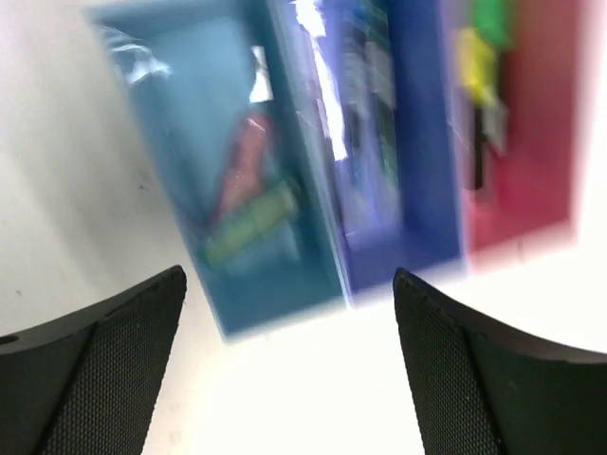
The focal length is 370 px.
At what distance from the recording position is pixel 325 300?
0.219 m

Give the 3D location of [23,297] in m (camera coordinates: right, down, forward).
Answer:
(-0.194, 0.044, 0.254)

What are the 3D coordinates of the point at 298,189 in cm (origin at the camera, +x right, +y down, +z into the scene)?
(-0.4, -3.1, 25.8)

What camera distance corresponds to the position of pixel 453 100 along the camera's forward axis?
0.613ft

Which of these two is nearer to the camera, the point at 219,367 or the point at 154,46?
the point at 154,46

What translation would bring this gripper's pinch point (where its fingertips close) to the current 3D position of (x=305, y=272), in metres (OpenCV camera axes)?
(0.008, 0.010, 0.103)

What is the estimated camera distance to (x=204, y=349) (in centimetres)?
29.9

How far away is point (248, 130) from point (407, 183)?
0.375 ft

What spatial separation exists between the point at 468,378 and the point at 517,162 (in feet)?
0.732

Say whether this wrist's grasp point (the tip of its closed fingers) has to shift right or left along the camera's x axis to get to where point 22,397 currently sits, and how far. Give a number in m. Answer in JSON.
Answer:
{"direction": "left", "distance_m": 0.043}

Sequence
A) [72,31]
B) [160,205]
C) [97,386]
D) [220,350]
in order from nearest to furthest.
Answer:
[97,386] < [72,31] < [160,205] < [220,350]

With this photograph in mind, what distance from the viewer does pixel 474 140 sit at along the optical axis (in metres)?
0.251

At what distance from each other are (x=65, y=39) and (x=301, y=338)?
0.260m

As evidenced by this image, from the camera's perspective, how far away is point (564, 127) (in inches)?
8.40

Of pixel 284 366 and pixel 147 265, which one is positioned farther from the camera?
pixel 284 366

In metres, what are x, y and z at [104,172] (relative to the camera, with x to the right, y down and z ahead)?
(-0.126, -0.039, 0.234)

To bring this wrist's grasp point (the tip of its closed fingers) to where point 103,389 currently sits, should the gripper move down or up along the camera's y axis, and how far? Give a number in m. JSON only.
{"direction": "down", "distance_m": 0.021}

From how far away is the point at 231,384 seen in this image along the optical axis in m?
0.318

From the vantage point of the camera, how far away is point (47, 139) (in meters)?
0.220

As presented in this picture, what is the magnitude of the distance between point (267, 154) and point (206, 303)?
124 mm

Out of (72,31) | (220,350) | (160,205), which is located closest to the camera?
(72,31)

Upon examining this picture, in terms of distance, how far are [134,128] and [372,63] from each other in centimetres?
15.4

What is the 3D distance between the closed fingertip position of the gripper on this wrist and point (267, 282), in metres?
0.105

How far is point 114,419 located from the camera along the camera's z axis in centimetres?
9.5

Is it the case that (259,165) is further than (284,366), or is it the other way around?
(284,366)

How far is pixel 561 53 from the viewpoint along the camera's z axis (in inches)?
7.87

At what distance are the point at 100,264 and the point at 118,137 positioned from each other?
9.0 cm
